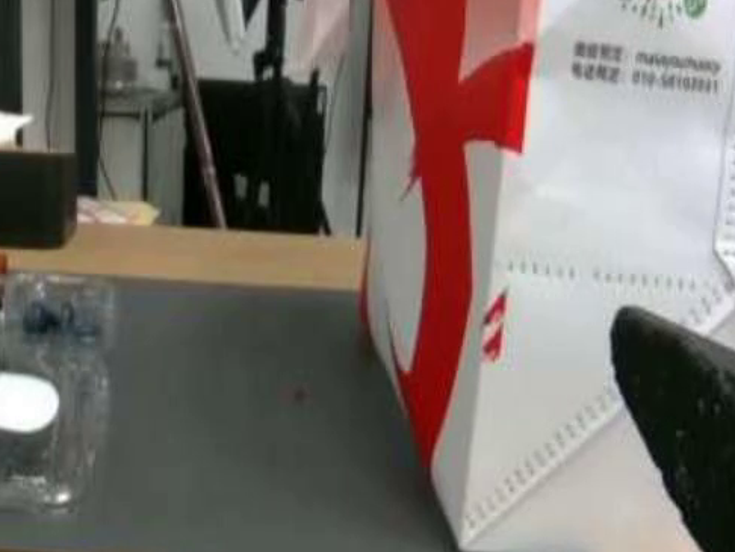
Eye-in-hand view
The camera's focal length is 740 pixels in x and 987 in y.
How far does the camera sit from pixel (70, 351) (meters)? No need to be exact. 0.43
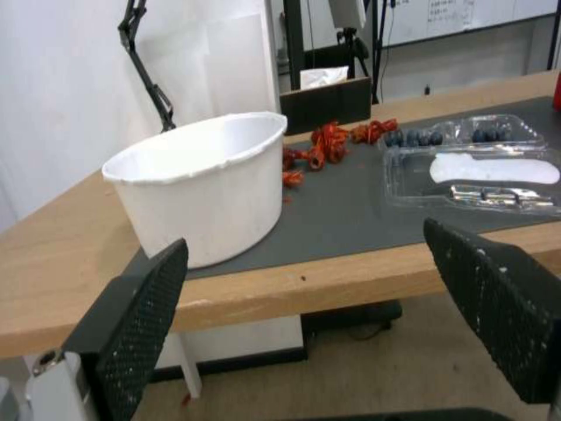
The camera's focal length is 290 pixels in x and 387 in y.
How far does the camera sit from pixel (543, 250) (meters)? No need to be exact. 0.24
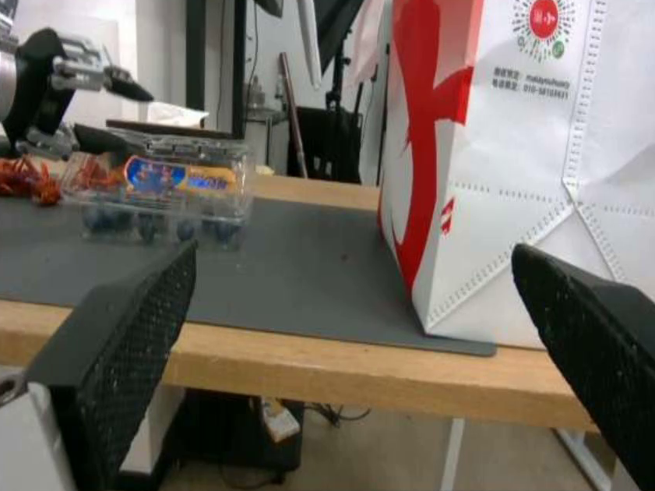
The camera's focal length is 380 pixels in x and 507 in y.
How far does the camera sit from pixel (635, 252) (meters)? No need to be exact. 0.28
